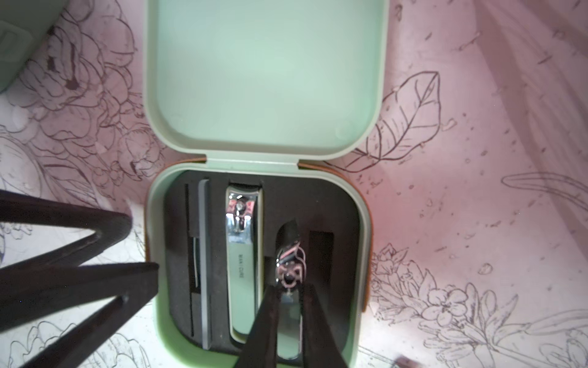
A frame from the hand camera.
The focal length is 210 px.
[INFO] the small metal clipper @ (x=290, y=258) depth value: 94 mm
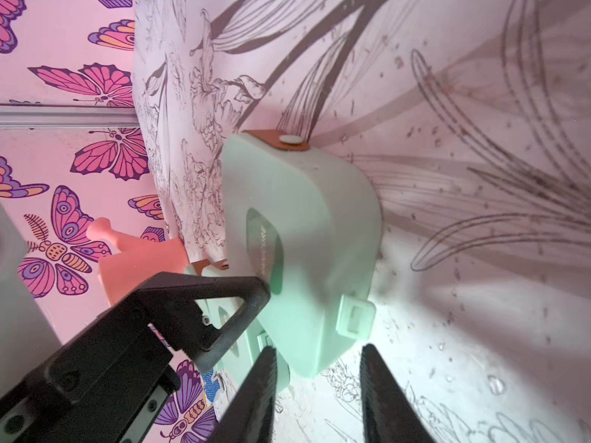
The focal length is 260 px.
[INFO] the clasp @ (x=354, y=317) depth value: 107 mm
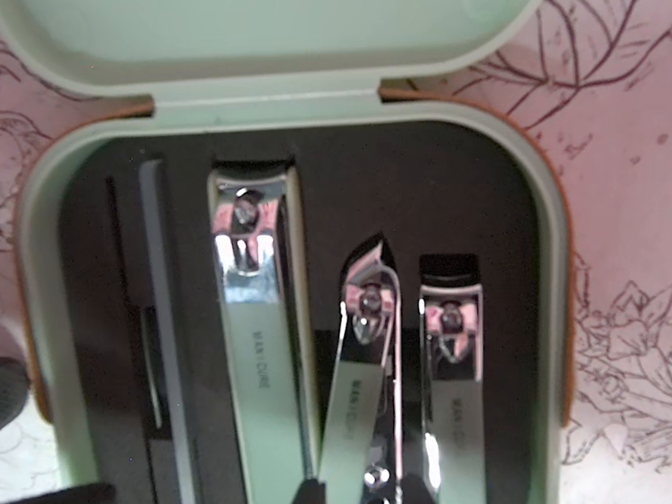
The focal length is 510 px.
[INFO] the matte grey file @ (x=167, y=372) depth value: 117 mm
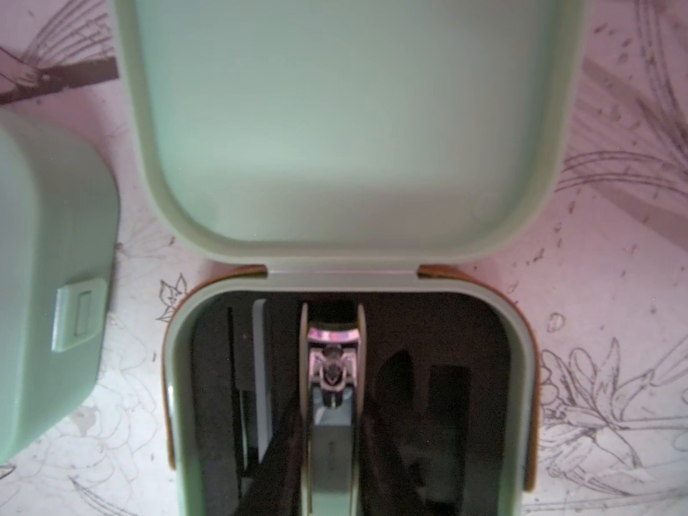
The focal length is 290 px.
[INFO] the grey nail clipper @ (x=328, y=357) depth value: 84 mm
